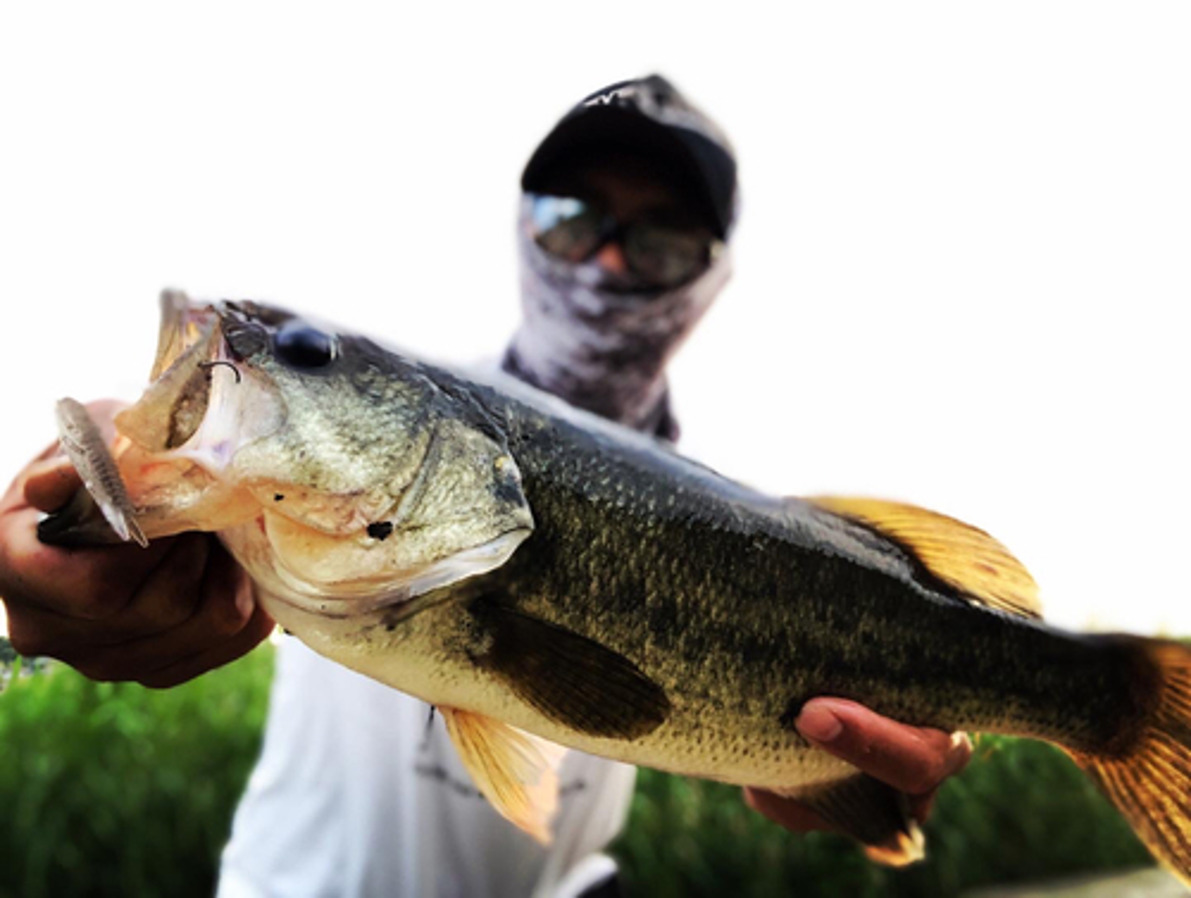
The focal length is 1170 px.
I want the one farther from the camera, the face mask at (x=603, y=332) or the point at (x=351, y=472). The face mask at (x=603, y=332)
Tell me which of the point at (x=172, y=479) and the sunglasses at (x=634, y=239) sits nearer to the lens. The point at (x=172, y=479)
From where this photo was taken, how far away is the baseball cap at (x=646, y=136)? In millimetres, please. 996 mm
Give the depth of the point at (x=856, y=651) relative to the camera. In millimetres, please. 618 mm
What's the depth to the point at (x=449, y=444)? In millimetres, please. 546 mm
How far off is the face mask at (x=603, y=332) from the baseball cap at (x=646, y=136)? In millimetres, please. 174 mm
